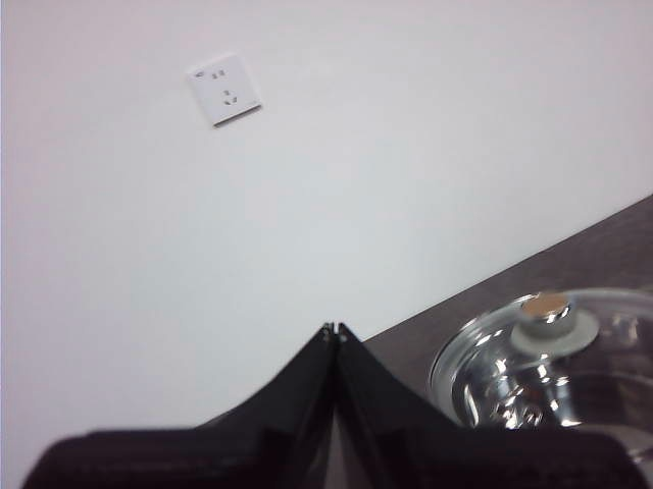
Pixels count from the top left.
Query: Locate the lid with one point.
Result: (556, 357)
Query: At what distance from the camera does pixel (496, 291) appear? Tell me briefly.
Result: Maybe 83.6 centimeters.
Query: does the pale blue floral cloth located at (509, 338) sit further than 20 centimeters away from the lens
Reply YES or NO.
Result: No pale blue floral cloth in view, so I can't say.
